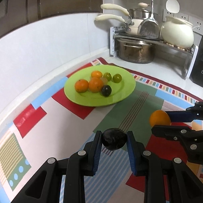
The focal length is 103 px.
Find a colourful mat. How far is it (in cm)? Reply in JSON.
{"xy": [51, 114], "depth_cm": 23.8}
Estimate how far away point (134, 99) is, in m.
0.275
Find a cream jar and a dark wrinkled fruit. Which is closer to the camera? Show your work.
Cream jar: pixel (177, 34), depth ≈ 26.0 cm
Dark wrinkled fruit: pixel (114, 139), depth ≈ 10.6 cm
Depths: 10.6 < 26.0
Closer: dark wrinkled fruit
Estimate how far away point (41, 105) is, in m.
0.257
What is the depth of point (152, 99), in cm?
27.9
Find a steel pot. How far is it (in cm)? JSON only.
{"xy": [135, 51], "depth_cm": 40.0}
